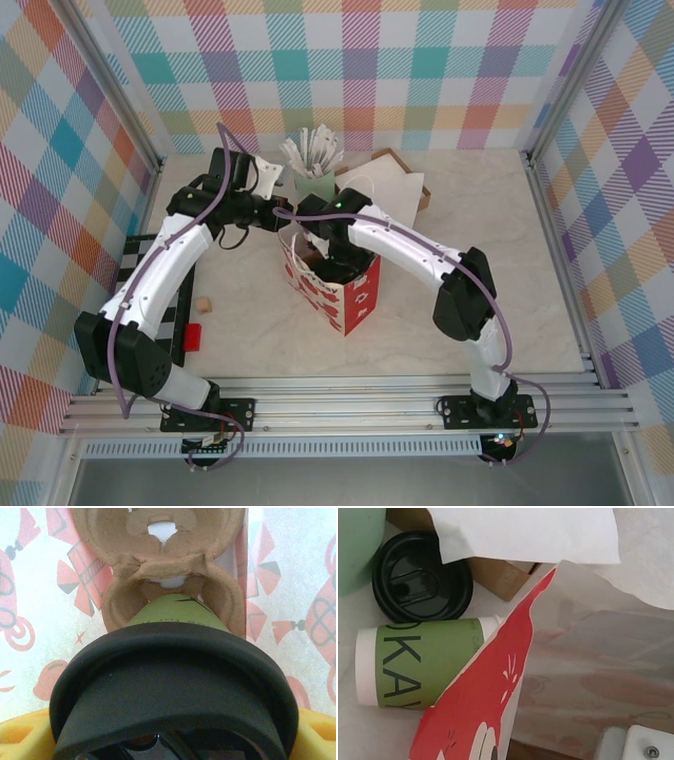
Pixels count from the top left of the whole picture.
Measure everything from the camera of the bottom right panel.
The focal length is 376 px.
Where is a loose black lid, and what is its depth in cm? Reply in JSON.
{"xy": [422, 577], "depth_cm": 34.6}
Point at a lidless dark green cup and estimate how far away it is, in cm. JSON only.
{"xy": [422, 662], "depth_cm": 27.5}
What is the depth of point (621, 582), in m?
0.450
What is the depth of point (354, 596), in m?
0.344
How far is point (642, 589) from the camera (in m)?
0.458
